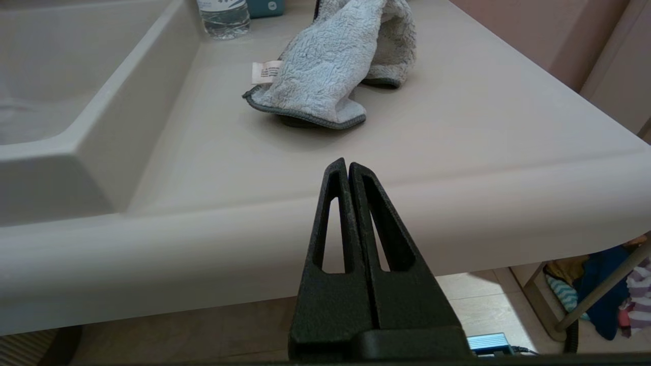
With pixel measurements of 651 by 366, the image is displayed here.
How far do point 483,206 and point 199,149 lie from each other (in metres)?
0.220

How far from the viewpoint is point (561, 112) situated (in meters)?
0.274

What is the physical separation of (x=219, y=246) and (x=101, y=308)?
99 mm

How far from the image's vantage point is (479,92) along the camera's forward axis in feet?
1.009

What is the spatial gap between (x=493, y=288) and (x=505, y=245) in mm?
905

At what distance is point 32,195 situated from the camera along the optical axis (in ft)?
0.663

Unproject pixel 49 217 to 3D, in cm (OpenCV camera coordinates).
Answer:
(-18.4, 2.2, 21.4)

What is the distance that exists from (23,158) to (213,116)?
0.145 metres

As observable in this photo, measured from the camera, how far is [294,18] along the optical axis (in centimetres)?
48.6

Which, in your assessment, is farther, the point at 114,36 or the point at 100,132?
the point at 114,36

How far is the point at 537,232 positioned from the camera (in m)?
0.226

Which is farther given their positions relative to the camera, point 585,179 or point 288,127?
point 288,127

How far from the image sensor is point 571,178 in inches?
8.75

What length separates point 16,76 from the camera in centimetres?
45.7

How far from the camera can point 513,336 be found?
902mm

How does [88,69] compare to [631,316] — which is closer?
[88,69]

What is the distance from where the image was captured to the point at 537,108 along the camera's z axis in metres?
0.282

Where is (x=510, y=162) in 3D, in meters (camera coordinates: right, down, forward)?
(0.133, -0.016, 0.236)

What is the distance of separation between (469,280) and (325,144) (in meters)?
0.946

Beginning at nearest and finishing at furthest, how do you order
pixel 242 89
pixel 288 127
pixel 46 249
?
pixel 46 249
pixel 288 127
pixel 242 89

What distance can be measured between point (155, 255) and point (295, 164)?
4.41 inches

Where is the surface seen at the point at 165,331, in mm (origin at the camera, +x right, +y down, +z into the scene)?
(-456, 414, 914)

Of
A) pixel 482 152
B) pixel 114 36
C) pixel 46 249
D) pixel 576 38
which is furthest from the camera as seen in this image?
pixel 576 38
